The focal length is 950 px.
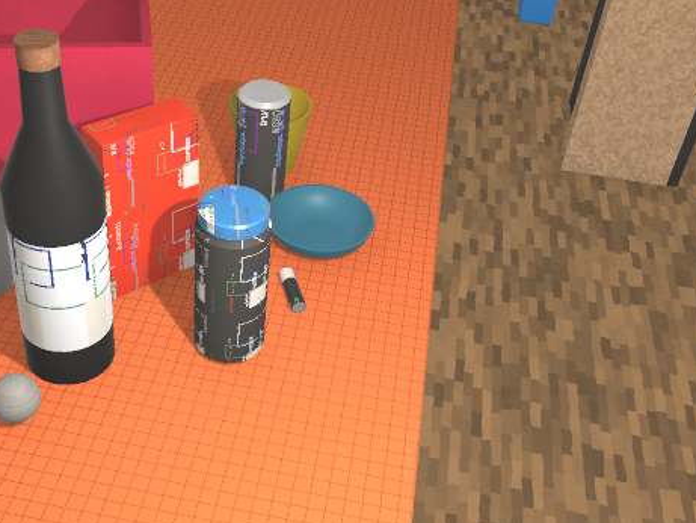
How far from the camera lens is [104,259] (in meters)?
0.738

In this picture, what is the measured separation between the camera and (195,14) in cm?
133.1

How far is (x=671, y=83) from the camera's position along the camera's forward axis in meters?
2.303

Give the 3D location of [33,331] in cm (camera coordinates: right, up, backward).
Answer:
(-25.4, -5.7, -75.3)

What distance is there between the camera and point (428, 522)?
1.623 metres

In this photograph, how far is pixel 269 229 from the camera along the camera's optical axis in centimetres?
75.9

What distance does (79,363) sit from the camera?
30.53 inches

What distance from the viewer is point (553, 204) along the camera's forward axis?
2373 millimetres

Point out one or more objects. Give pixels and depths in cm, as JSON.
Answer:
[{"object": "can", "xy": [261, 136], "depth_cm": 92.9}, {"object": "bowl", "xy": [320, 219], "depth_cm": 99.1}, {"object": "ball", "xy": [14, 398], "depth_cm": 72.6}]

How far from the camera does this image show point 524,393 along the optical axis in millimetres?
1876

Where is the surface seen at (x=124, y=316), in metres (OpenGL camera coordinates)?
(-0.204, -0.050, -0.857)
